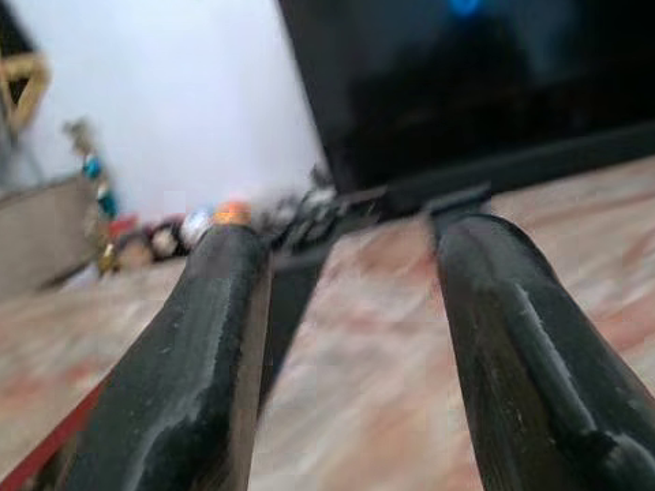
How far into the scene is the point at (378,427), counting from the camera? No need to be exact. Around 37 centimeters.
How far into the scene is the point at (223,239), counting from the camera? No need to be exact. Around 9 centimeters.
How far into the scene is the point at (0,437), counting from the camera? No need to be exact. Around 56 centimeters.
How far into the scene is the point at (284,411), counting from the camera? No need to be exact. Around 43 centimeters.
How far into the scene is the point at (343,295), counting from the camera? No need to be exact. Around 60 centimeters.
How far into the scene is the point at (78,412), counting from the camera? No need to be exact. Around 56 centimeters.
